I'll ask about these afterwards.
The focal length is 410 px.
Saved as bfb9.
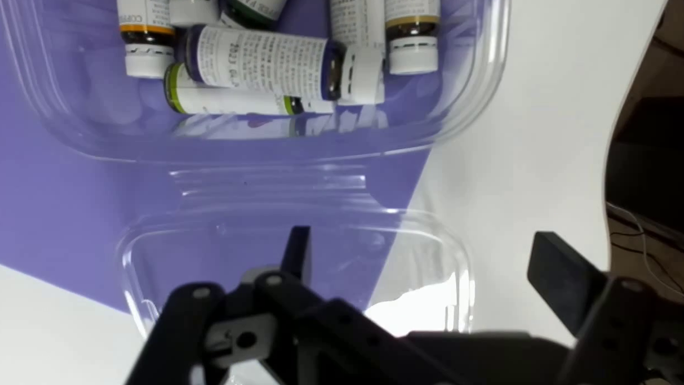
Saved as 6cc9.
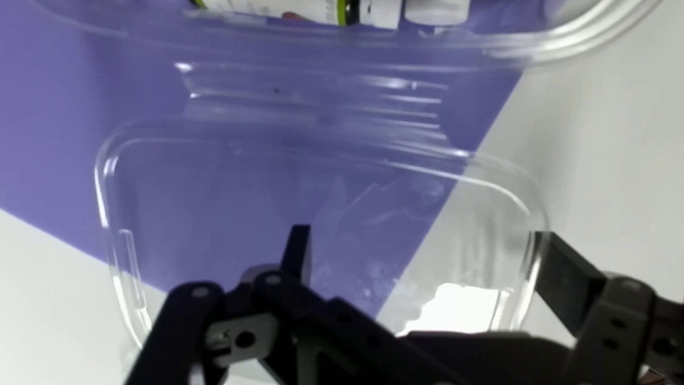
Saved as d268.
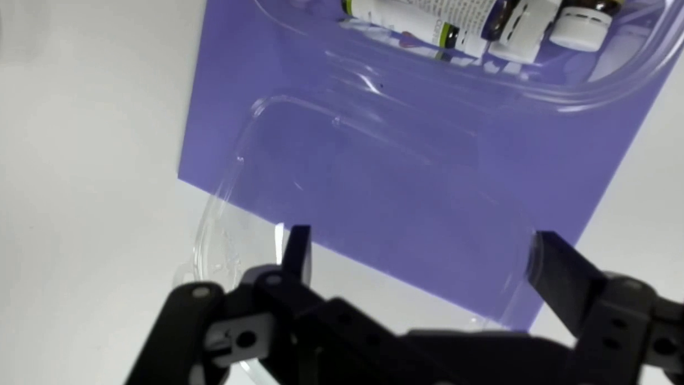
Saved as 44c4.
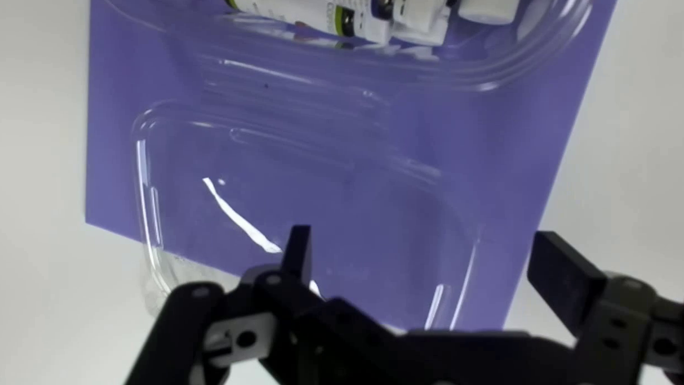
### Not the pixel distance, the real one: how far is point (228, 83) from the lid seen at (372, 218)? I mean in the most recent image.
10.6 cm

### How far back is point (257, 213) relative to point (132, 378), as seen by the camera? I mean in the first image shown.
14.5 cm

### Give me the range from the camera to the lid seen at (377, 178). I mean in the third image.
25.6 cm

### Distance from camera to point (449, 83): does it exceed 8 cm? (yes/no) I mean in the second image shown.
yes

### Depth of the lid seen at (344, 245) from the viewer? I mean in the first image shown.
22.4 cm

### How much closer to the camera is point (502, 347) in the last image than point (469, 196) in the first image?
11.9 cm

